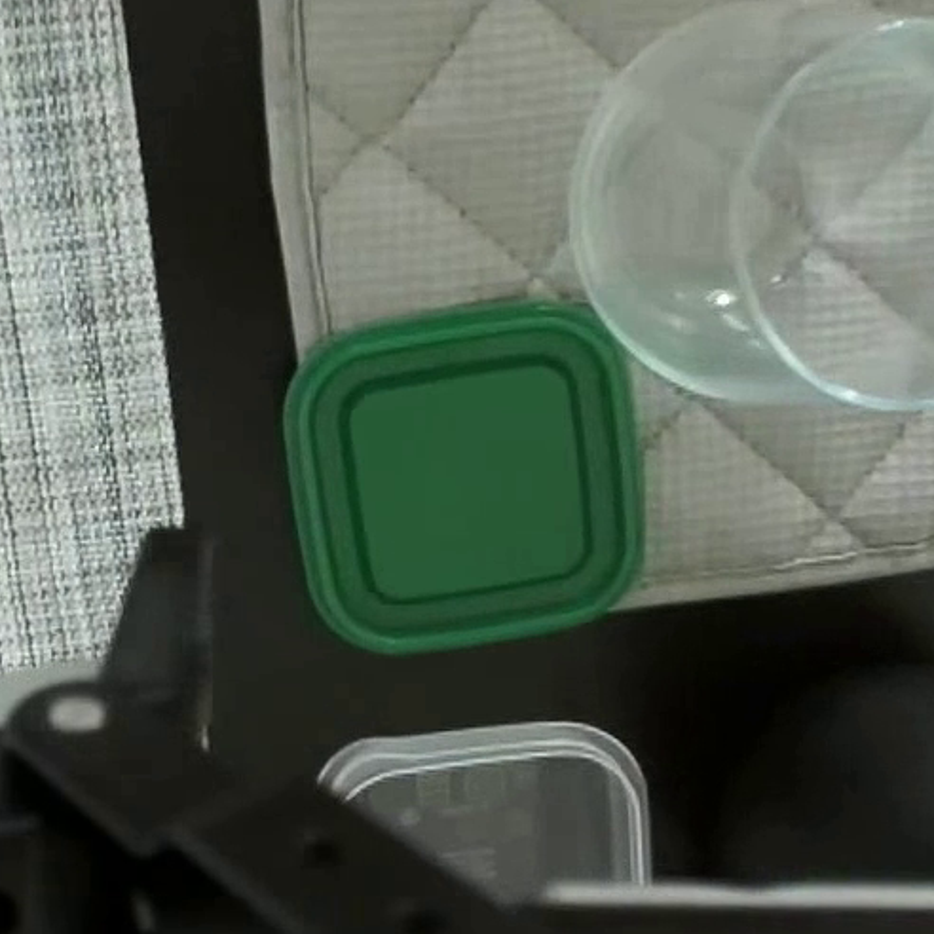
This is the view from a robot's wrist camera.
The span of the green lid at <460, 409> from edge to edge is 0.09 m.
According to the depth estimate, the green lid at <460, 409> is 0.35 m from the camera.
